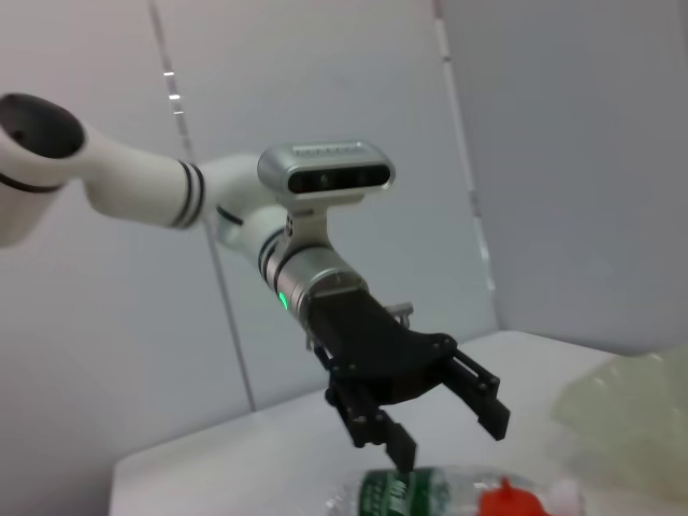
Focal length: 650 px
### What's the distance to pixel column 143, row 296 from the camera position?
85.8 centimeters

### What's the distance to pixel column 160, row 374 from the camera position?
87.1 centimeters

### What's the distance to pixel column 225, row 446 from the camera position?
80.2 centimeters

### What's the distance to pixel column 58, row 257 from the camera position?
82.2 centimeters

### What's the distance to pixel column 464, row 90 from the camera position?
94.4 centimeters

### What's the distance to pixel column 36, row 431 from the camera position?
82.3 centimeters

